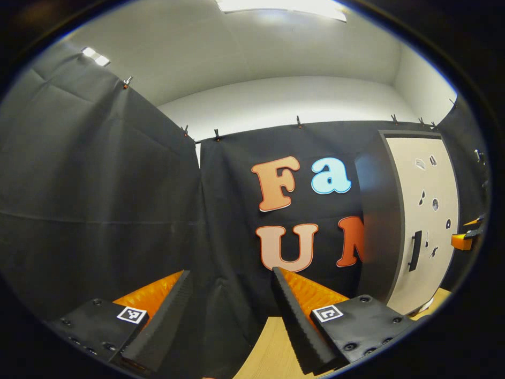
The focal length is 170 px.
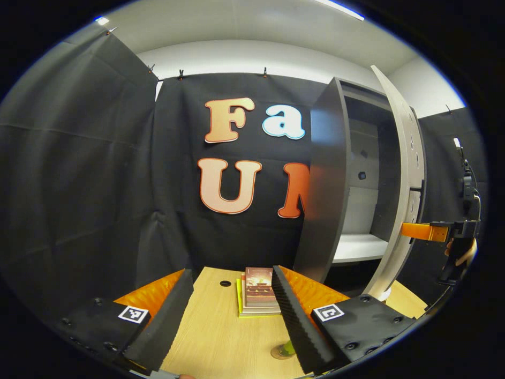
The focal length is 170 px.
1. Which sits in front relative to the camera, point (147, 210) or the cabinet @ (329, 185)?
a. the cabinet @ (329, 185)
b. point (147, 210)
a. the cabinet @ (329, 185)
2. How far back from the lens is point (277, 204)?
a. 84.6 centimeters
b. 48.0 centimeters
a. 84.6 centimeters
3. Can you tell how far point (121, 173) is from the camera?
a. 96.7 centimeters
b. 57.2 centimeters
b. 57.2 centimeters
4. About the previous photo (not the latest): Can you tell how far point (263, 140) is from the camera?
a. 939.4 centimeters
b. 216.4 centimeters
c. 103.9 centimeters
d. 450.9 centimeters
c. 103.9 centimeters
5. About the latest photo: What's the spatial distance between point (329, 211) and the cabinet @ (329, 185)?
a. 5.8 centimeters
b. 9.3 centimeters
b. 9.3 centimeters
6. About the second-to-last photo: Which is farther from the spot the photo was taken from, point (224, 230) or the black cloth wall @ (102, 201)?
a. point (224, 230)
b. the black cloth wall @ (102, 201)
a. point (224, 230)
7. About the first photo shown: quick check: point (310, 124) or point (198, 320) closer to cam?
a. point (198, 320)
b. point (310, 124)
a. point (198, 320)
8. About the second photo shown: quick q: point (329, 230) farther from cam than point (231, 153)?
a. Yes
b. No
b. No
